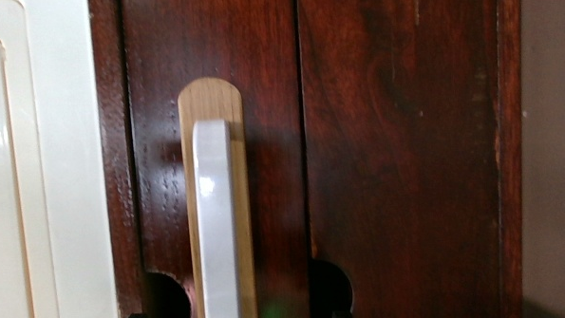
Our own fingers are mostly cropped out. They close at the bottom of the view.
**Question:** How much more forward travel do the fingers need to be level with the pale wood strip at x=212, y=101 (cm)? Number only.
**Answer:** 1.7

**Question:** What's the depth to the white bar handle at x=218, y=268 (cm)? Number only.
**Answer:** 14.4

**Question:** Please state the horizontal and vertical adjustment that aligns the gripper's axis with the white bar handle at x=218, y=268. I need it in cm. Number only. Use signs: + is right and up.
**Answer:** -0.6, +2.3

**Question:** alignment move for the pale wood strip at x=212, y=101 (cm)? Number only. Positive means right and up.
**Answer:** -1.1, +8.9

